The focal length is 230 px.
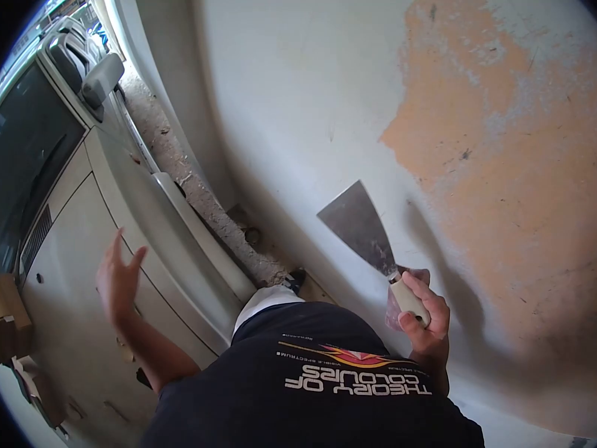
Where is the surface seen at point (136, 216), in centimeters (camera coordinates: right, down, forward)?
(-48.6, -2.8, 56.3)

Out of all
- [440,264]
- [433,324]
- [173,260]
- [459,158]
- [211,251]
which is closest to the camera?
[459,158]

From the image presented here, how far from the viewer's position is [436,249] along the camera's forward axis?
1.004 feet

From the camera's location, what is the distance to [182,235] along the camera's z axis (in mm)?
703

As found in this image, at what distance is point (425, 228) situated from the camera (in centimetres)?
30.1

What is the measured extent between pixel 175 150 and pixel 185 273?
1.595 m

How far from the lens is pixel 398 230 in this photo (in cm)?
36.1

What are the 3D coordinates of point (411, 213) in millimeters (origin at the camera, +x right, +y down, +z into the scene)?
(163, -16, 306)

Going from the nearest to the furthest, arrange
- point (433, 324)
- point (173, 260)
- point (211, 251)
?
point (433, 324) < point (173, 260) < point (211, 251)

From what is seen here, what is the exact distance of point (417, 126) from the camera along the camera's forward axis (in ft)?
0.658

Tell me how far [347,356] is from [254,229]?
1.477 metres

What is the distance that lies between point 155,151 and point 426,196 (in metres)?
2.079

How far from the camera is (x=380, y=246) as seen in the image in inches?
10.38

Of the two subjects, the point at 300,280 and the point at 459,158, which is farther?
the point at 300,280

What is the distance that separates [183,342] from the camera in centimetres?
51.5

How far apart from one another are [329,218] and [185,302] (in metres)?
0.475

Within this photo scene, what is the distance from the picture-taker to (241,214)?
1.706 metres

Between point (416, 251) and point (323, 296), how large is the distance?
1095 mm

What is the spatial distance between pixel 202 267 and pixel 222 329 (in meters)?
0.212

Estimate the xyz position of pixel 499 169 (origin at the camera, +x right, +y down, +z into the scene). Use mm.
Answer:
(183, -53, 147)

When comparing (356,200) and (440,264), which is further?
(440,264)

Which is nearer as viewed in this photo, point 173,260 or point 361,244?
point 361,244

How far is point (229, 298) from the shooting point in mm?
701
